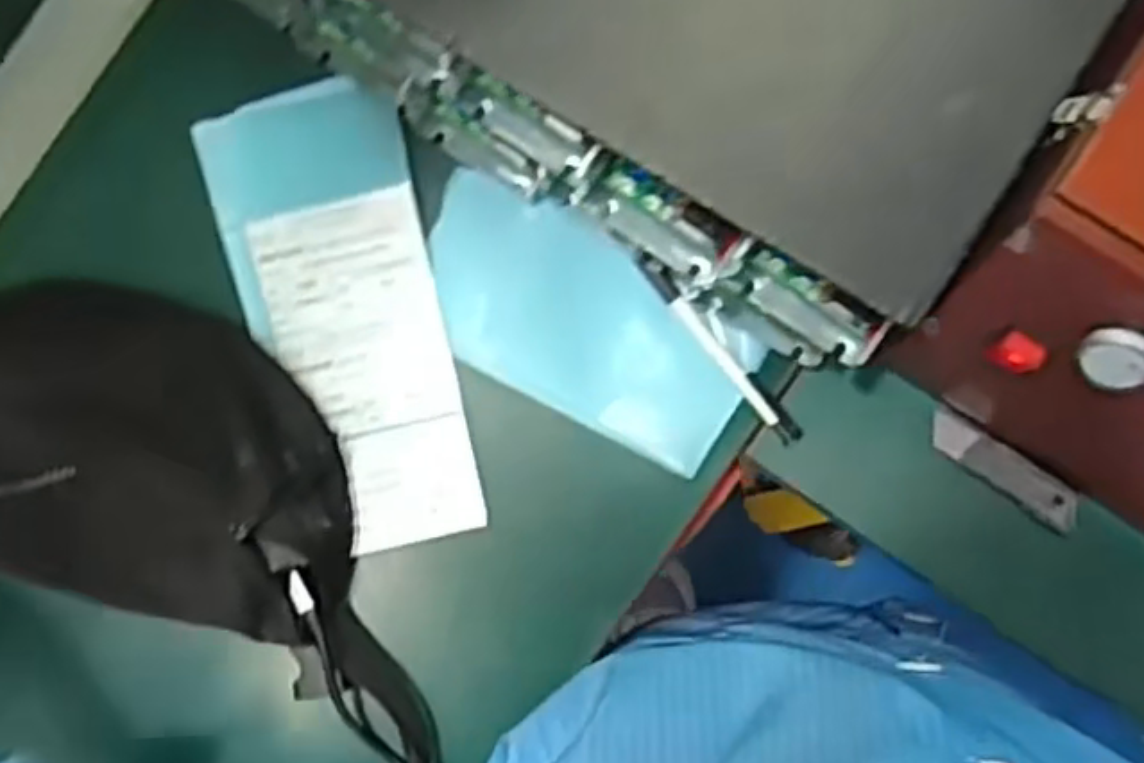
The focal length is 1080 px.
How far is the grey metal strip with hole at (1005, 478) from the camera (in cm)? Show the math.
Opposite edges: (931, 421), (1077, 520)
Physical span ≈ 8.6 cm
Apparent span = sqrt((1077 - 931)^2 + (520 - 421)^2) = 176 px
Distance = focal length * physical span / apparent span = 1080 * 8.6 / 176 = 52.8 cm
